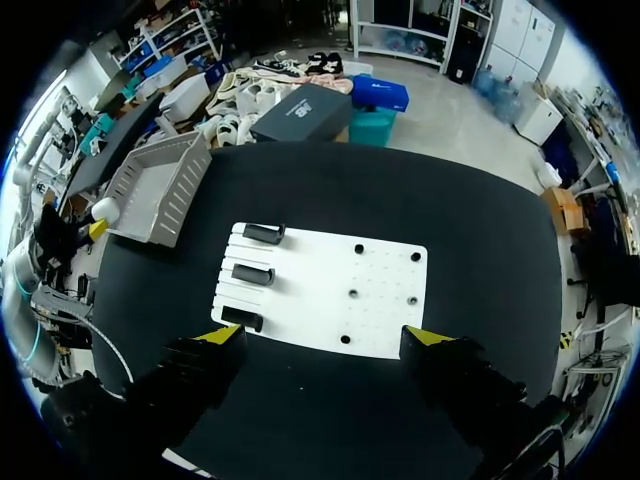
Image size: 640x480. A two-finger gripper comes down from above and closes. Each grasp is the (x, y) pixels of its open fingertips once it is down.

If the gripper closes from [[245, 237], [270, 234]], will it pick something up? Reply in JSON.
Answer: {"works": false, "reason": "finger_hits_object"}

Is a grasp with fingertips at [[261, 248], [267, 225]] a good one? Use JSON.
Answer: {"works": true}

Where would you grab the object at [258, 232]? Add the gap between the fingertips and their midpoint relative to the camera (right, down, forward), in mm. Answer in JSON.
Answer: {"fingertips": [[264, 250], [272, 224]], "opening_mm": 41, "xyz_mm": [-81, -20, 297]}

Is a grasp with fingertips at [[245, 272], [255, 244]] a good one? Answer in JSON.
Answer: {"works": false, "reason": "finger_hits_object"}

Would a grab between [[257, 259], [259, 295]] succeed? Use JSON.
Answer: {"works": true}

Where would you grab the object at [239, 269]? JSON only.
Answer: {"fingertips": [[255, 292], [261, 262]]}

